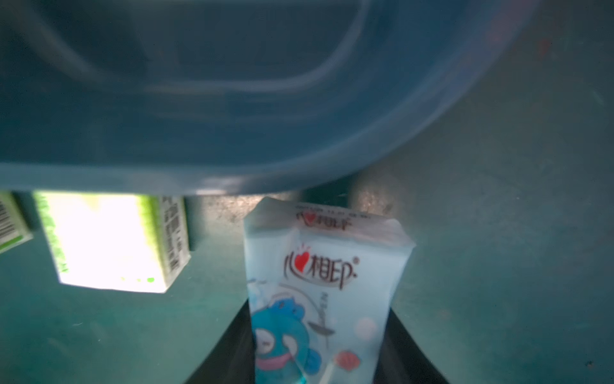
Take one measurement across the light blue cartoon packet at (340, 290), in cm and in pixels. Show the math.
Real span ≈ 4.5 cm
Edges: (247, 290), (394, 290)
Span in pixels = 394 - 247 = 147 px
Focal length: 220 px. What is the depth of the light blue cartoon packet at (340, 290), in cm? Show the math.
Distance from the camera = focal length × real span / span in pixels = 220 × 4.5 / 147 = 6.7 cm
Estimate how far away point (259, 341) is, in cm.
6.8
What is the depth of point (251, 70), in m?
0.09
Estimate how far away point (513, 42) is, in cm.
8.8
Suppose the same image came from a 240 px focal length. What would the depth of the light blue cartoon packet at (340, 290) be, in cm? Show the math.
Distance from the camera = focal length × real span / span in pixels = 240 × 4.5 / 147 = 7.3 cm
